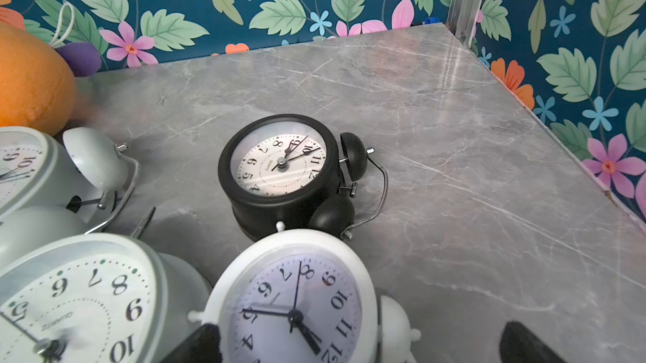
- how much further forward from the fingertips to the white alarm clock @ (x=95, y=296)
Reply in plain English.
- The fingertips would draw level with the white alarm clock @ (x=95, y=296) after a forward move of 0.031 m.
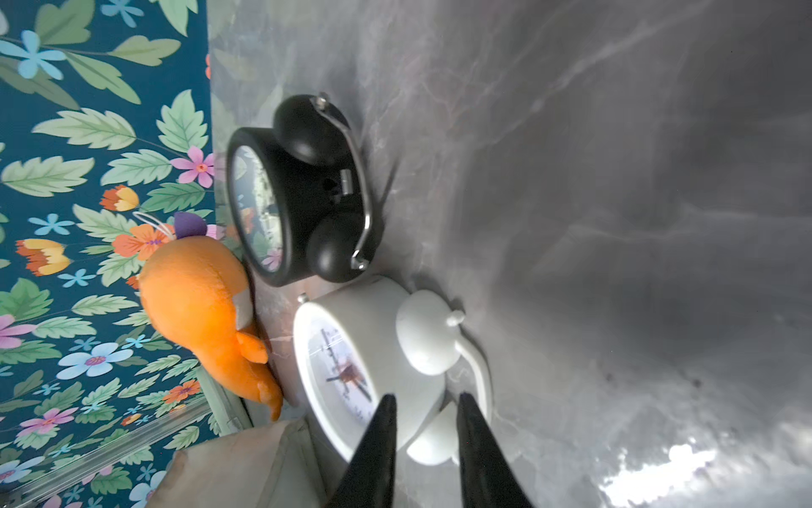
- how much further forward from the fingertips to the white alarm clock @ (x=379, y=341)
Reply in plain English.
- The fingertips would draw level with the white alarm clock @ (x=379, y=341) after a forward move of 0.029 m.
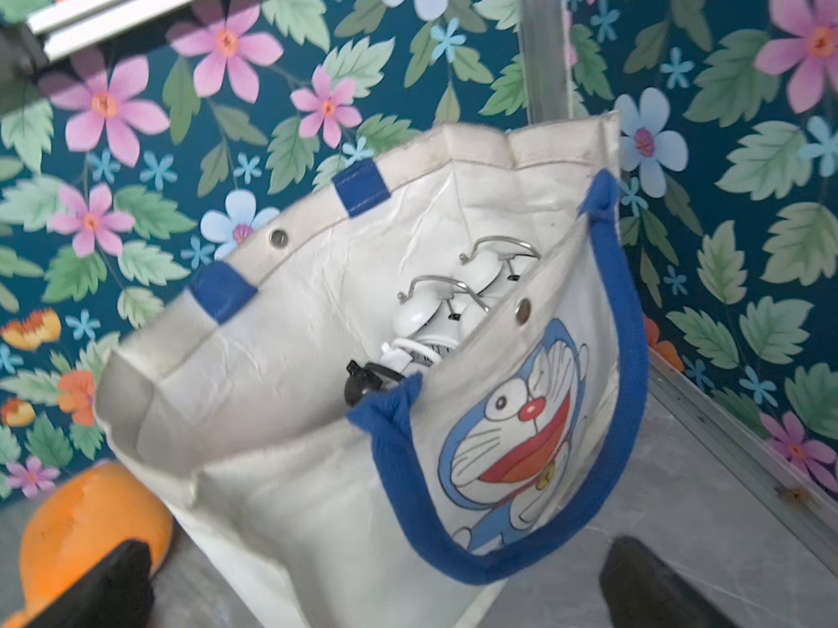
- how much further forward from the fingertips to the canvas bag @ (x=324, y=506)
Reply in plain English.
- The fingertips would draw level with the canvas bag @ (x=324, y=506) after a forward move of 0.082 m.
